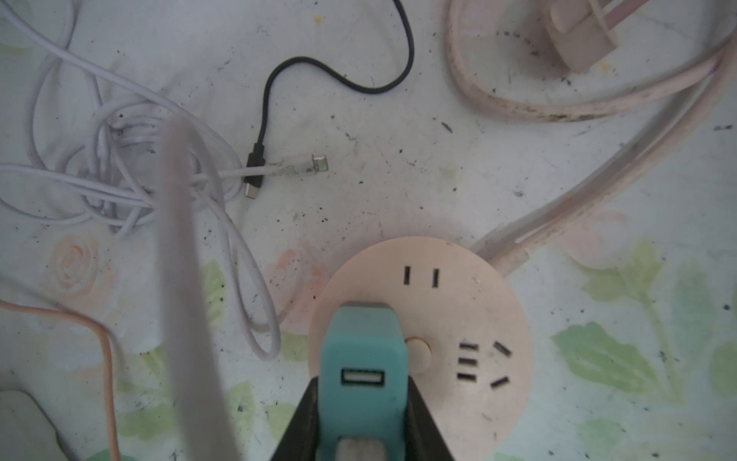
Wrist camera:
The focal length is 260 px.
Point (265, 98) is less than 11 cm from camera, true?
1) Yes 2) No
Answer:
2
In this picture, how far from the camera is the round pink socket at pixel (459, 295)?
1) 6 cm 2) 43 cm 3) 22 cm 4) 11 cm
Answer:
4
Depth check: is the teal plug at pixel (361, 343) in front of point (139, 163) from the camera's point of view?
1) No 2) Yes
Answer:
2
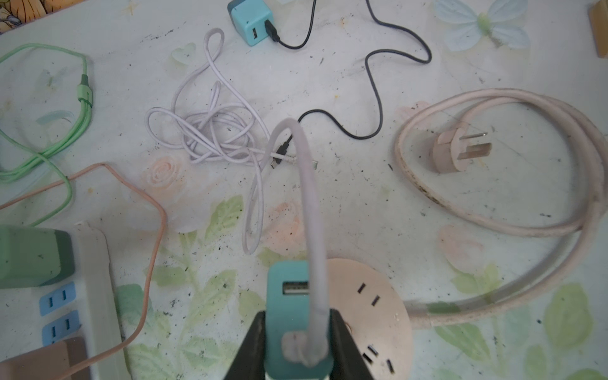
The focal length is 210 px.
Point (182, 293) is less than 9.8 cm from camera, true?
1) Yes 2) No
Answer:
2
In this picture, how far from the camera is point (379, 282)?
1) 76 cm 2) 27 cm 3) 16 cm 4) 45 cm
Answer:
3
Depth check: is point (298, 195) in front of point (243, 69) from the camera's point of view?
1) Yes 2) No
Answer:
1
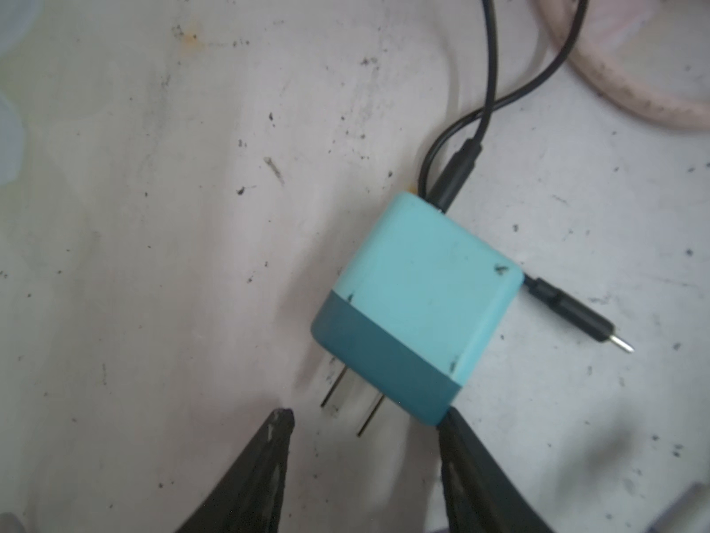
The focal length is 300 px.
The table at pixel (133, 230) is less than 17 cm from camera, true?
1) Yes 2) No
Answer:
1
In this picture, how far from the camera is the teal plug at pixel (416, 304)?
1) 32 cm 2) 8 cm 3) 66 cm 4) 16 cm
Answer:
2
Depth check: is point (620, 232) in front of point (129, 415) from the camera's point of view?
1) No 2) Yes
Answer:
2
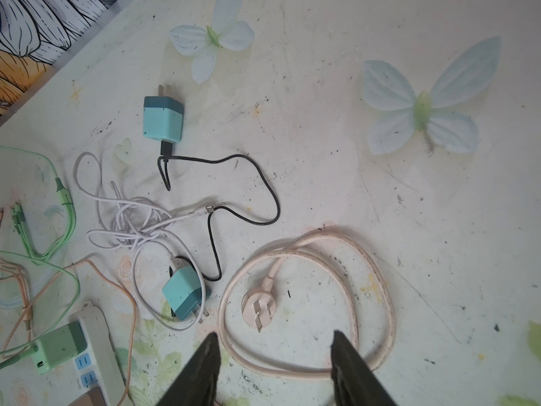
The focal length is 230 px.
The flat round pink plug at pixel (255, 309) is less than 40 cm from camera, true?
1) Yes 2) No
Answer:
1
In this picture, how far from the camera is point (335, 185)?
1) 8 cm 2) 23 cm 3) 13 cm 4) 39 cm
Answer:
2
Depth check: is point (413, 38) in front of point (68, 257) from the camera's point of view?
1) Yes 2) No
Answer:
1
